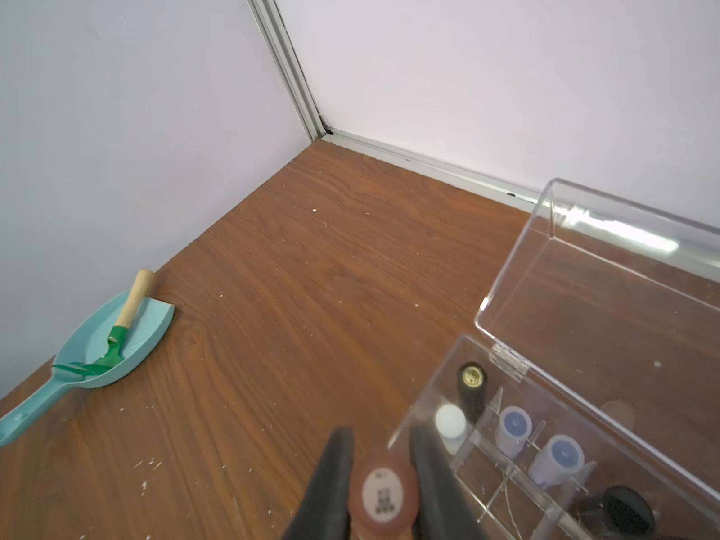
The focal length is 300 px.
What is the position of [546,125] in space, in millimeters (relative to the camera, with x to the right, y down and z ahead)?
(198, -142, 314)

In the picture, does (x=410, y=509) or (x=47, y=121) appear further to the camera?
(x=47, y=121)

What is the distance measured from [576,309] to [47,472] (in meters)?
0.590

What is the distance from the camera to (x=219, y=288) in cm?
44.8

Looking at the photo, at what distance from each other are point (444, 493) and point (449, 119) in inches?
16.51

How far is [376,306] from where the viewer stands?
353 mm

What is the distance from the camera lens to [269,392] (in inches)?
12.83

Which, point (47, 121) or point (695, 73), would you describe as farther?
point (47, 121)

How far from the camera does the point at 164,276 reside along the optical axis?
50.6cm

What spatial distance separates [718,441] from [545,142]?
10.89 inches

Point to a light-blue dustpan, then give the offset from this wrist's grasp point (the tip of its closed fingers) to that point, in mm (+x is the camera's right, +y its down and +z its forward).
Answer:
(141, 336), offset (-311, 37, 337)

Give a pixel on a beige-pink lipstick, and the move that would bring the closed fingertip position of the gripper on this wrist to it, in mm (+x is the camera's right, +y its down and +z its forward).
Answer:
(384,498), offset (3, 0, -23)

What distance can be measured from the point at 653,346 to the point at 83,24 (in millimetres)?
687

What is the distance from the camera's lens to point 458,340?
301 mm

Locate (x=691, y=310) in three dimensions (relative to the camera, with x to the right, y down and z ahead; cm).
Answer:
(28.8, 3.3, 25.3)

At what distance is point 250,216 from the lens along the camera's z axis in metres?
0.544

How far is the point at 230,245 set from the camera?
507mm

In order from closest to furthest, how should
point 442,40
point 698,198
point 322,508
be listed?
point 322,508, point 698,198, point 442,40

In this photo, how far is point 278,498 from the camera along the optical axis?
262mm
